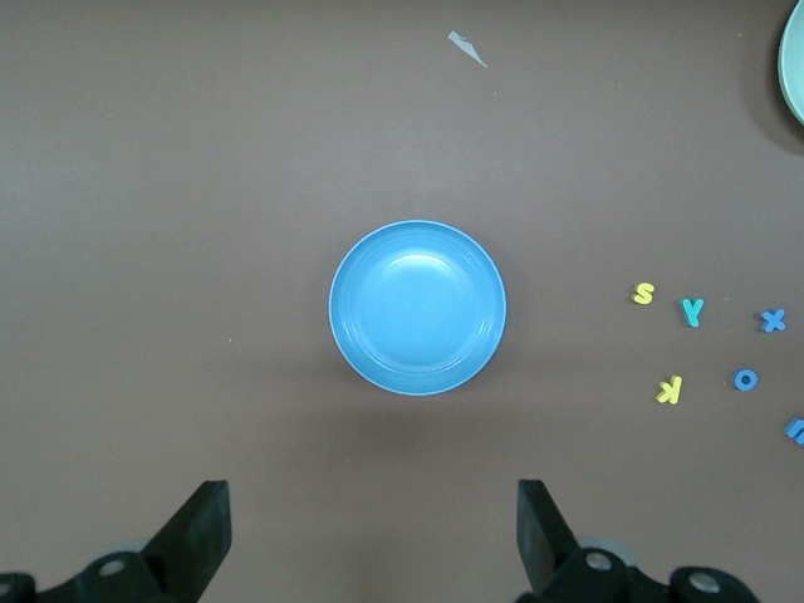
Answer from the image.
Query: Give me the width of the blue plate near <418, 309>, please. Give it in centimetres. Roughly is fine.
Result: 20 centimetres
